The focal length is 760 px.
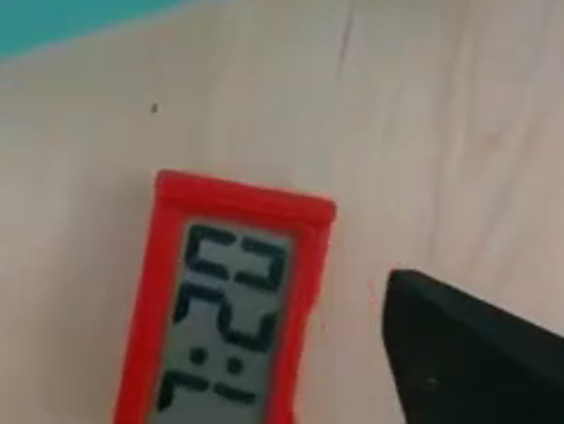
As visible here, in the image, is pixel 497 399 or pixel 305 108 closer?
pixel 497 399

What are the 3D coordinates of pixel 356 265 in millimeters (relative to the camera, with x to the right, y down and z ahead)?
(14, 11, 164)

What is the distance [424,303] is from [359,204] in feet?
0.215

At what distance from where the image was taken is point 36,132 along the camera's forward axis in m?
0.155

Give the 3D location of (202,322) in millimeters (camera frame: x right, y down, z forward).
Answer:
(-16, 22, 152)

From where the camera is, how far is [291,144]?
0.163 meters

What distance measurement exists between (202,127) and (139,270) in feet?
0.108

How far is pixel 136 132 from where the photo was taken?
6.23 inches

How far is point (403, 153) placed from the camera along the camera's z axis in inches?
6.56

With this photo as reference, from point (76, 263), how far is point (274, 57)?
61mm

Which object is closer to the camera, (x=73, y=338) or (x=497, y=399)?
(x=497, y=399)

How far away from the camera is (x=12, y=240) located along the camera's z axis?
0.502ft

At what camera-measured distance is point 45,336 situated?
153 mm

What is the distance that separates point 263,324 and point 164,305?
2.0 cm

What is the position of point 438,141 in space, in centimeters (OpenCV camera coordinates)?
(3.1, -1.5, 16.8)

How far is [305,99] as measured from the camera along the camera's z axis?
16.4 centimetres

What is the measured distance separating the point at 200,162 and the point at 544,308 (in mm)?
75

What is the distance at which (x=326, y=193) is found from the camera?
0.164m

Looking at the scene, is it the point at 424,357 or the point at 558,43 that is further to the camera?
the point at 558,43

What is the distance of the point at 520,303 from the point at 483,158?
0.030 m

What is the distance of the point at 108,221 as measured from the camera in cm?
15.6
